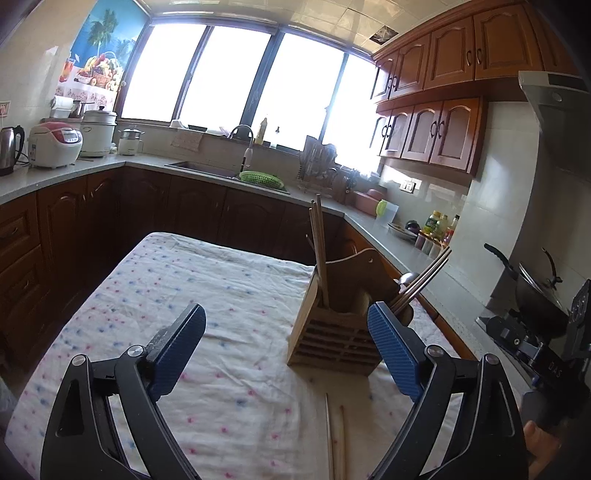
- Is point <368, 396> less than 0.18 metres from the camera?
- No.
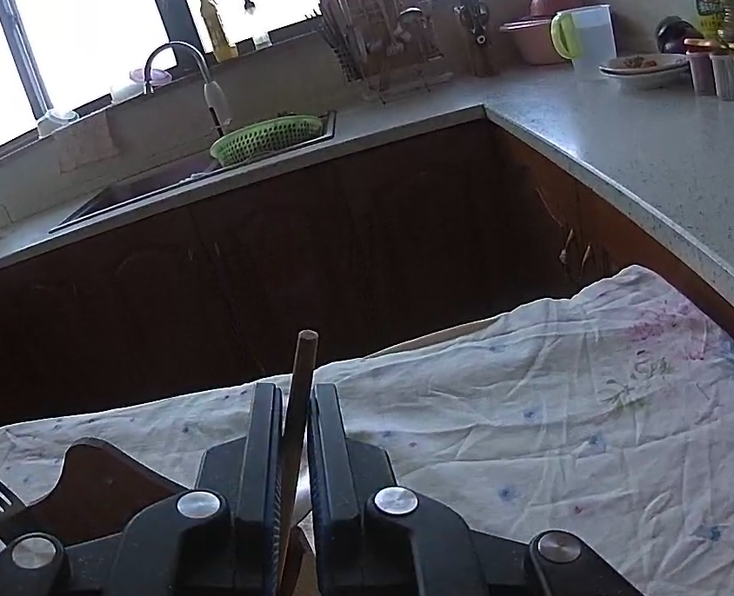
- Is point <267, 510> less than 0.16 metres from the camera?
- Yes.
